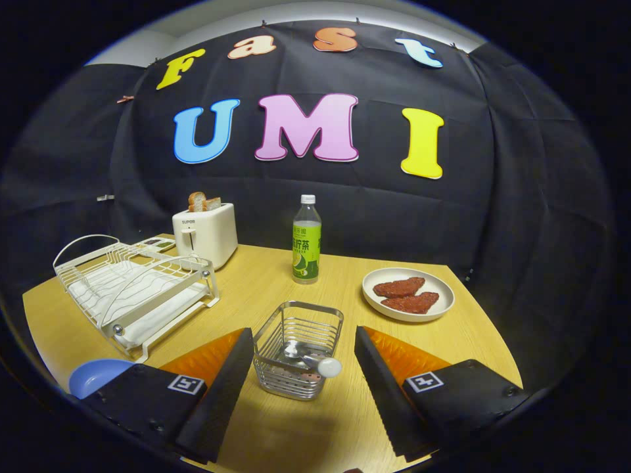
<question>What is the Euclidean distance between the wooden table seen at x=276, y=282 and the white toaster seen at x=206, y=234 (inches)?</question>
<answer>8.1 inches</answer>
<question>Depth to the wooden table seen at x=276, y=282, please. (in inches)</question>
<answer>18.1 inches</answer>
<question>Pick the nearer of the green-labelled bottle seen at x=306, y=242 and the spot at pixel x=278, y=102.</question>
<answer>the green-labelled bottle seen at x=306, y=242</answer>
<question>Give me the depth of the white toaster seen at x=206, y=234. (in inches)</question>
<answer>17.5 inches</answer>
<question>Which is more close to camera, the white plate seen at x=409, y=294 or the spot at pixel x=349, y=173?</question>
<answer>the white plate seen at x=409, y=294</answer>
